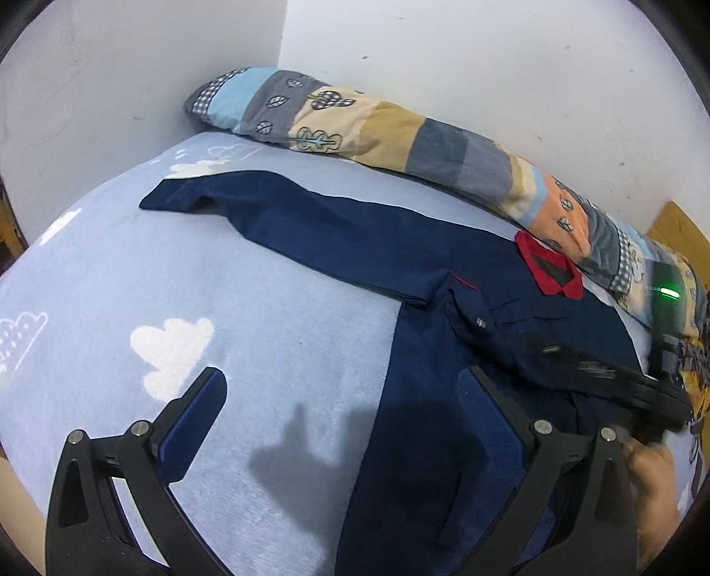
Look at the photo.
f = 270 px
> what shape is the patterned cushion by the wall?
It's a long, rounded tube, like a bolster.
> Tell me how far into the scene the spot at x=413, y=285 sits, measured from the camera. (in cm)
Roughly 30.1cm from the viewpoint.
> Need depth of the pale-blue bedsheet at x=274, y=301 from the camera. (in cm)
The camera is 26.9cm from the pale-blue bedsheet at x=274, y=301.
> Find the distance between the navy shirt at x=355, y=235 and the camera. (in cm)
About 35.9cm.
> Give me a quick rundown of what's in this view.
A dark navy garment with a red collar is laid out on a bed, one sleeve stretched out to the left. The bed has a light blue cover with white cloud shapes, and a long patchwork-patterned bolster runs along the wall. Black gripper fingers are in the foreground, and a hand is holding another black device at the right.
> Is the spot at x=112, y=355 nearer the camera than the spot at x=439, y=500 is?
no
